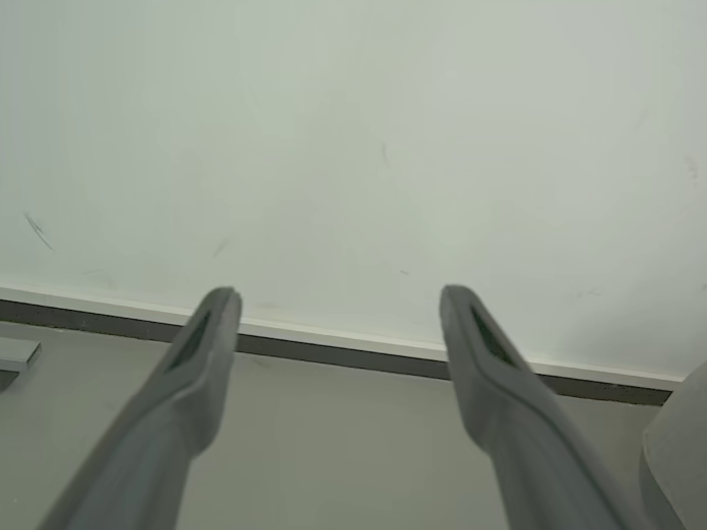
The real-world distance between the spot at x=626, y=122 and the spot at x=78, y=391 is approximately 839 millimetres.
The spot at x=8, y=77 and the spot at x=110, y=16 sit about 157 millimetres from each other.
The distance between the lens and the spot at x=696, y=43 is 615 millimetres.
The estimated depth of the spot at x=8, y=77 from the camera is 581 millimetres.
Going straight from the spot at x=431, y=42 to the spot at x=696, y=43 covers 331 millimetres.
